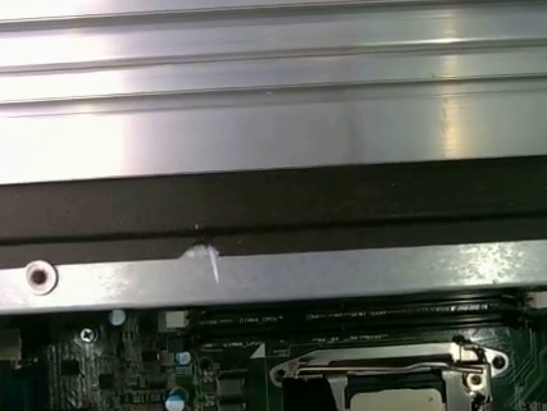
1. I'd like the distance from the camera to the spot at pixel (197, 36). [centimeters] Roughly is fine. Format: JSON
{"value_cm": 25}
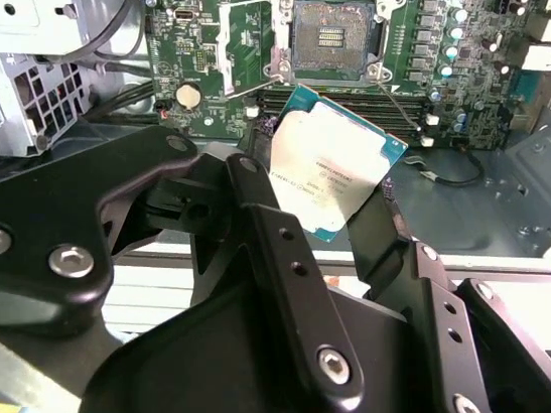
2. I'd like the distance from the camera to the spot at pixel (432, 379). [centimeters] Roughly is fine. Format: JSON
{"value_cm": 7}
